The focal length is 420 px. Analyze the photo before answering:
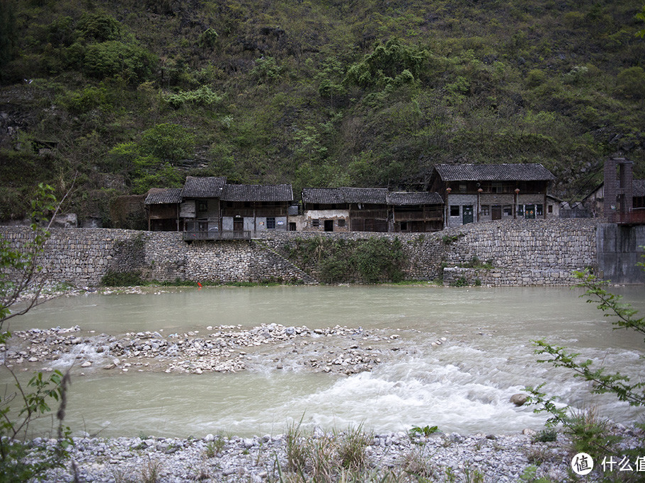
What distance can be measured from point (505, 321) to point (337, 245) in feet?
49.3

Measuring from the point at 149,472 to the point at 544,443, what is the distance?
17.4 feet

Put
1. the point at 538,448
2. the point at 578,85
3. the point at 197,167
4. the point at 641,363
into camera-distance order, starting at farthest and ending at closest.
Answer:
the point at 578,85
the point at 197,167
the point at 641,363
the point at 538,448

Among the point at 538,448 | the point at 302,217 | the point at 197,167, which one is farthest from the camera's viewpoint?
the point at 197,167

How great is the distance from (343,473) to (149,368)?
7.55 meters

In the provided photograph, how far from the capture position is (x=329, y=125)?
48.8 meters

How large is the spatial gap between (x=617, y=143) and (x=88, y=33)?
64559 mm

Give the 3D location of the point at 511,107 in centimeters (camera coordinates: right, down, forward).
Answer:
(2283, -1624, 5048)

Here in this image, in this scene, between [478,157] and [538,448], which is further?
[478,157]

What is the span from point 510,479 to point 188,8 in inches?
3147

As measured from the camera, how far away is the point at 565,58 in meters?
61.0

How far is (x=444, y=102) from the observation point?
1920 inches

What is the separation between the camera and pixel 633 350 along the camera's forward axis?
33.6 feet

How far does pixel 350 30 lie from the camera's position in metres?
67.2

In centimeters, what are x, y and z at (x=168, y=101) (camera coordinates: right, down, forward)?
(-1859, -1691, 5109)

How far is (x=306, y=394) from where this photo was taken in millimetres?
8545

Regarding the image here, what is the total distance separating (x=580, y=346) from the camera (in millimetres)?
10861

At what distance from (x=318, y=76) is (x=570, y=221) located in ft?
129

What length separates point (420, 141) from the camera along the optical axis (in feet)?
140

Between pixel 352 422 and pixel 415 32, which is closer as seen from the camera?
pixel 352 422

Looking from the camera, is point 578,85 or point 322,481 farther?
point 578,85

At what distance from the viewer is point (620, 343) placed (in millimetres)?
11022

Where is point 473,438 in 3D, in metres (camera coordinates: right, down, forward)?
(2.28, 2.98, 6.33)
